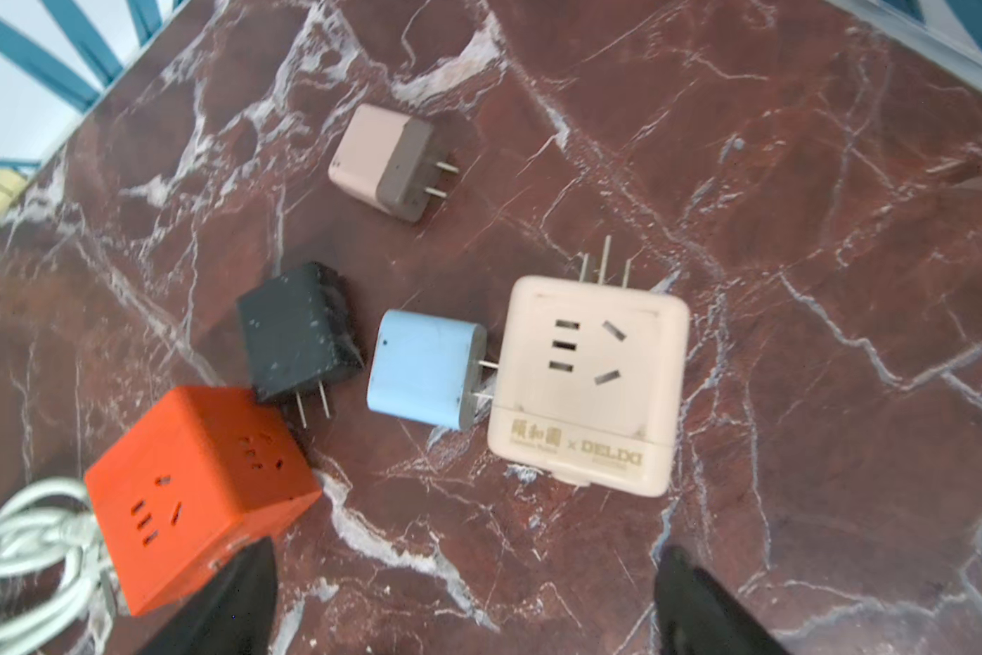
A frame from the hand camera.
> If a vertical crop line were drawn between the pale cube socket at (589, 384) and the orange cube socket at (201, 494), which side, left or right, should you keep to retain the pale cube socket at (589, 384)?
right
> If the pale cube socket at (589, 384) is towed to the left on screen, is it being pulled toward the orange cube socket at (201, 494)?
yes
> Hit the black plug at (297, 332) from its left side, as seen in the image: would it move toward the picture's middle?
yes
